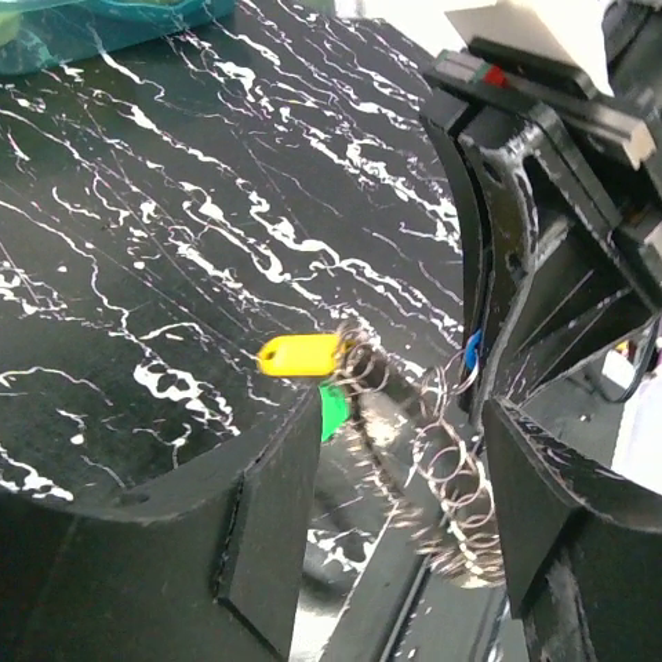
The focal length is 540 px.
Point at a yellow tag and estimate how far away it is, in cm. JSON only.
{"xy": [290, 355], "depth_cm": 26.8}
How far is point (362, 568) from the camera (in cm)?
35.7
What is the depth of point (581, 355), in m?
0.202
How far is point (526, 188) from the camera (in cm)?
13.2
